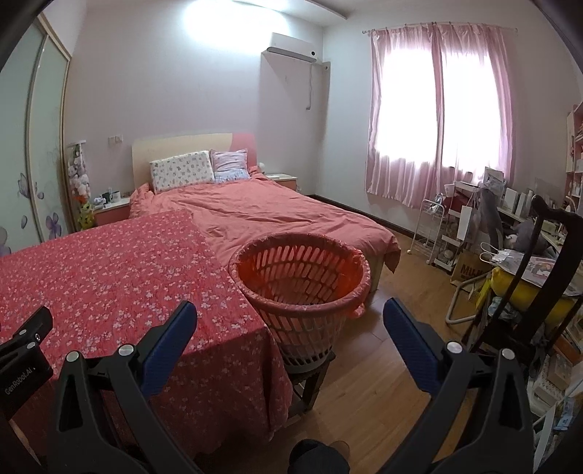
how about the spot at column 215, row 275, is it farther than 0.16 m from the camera yes
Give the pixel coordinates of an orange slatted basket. column 302, row 288
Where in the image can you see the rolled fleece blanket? can't see any rolled fleece blanket
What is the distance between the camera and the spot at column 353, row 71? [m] about 2.39 m
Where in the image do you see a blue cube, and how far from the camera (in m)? not in the image
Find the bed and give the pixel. column 262, row 215
